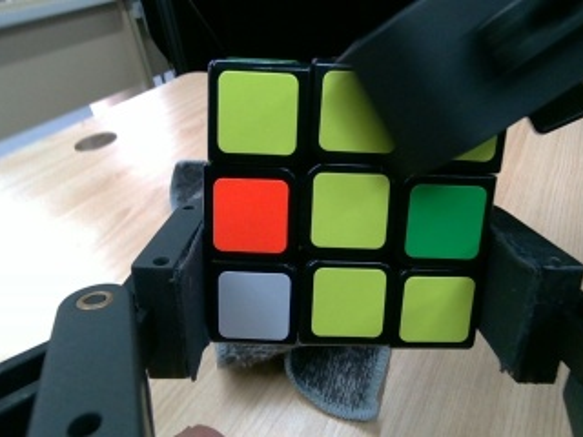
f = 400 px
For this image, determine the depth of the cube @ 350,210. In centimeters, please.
8.0 centimeters
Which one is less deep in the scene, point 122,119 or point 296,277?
point 296,277
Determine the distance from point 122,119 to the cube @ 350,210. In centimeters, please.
51.2 centimeters
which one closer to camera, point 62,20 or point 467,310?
point 467,310
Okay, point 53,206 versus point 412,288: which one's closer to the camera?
point 412,288
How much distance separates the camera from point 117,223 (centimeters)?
32.2 centimeters
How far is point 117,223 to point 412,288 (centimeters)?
29.2 centimeters
